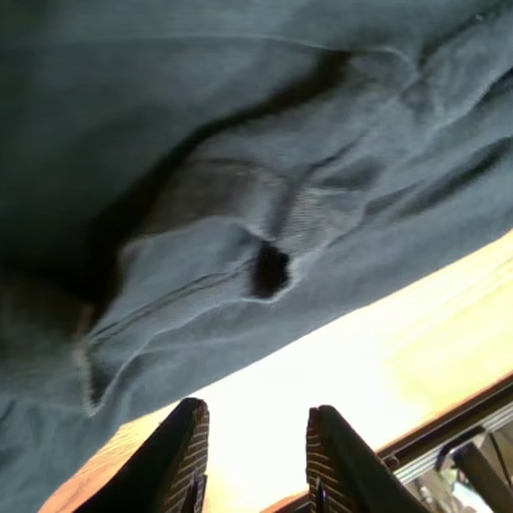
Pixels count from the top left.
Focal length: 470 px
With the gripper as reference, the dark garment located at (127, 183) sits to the left.
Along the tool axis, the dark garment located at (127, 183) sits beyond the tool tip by 1.3 in.
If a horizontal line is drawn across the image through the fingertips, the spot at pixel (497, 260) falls above it.
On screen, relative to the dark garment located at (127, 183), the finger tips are lower.
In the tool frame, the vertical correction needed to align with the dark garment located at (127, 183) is 1.6 in up.
